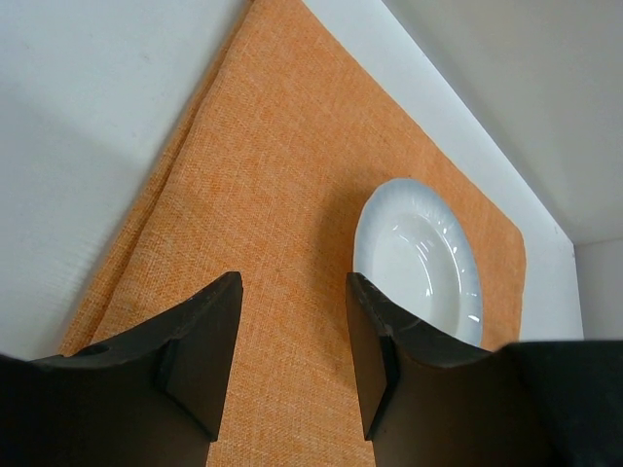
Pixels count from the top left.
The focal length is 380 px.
**ok so point [443, 312] and the mat at [244, 175], which one is further away from the camera in this shot
Use a full sentence.**
Ranking point [443, 312] and the mat at [244, 175] by depth, the farther comes out as point [443, 312].

**Point [51, 136] and the plate at [420, 258]: which is further from the camera? Use a full sentence.**
Between point [51, 136] and the plate at [420, 258], the greater distance from the camera belongs to the plate at [420, 258].

**Depth to point [546, 309], please. Use a full sentence.**
The depth of point [546, 309] is 61.3 centimetres.

**Is distance camera to point [222, 84] smaller than 10 centimetres?**
no

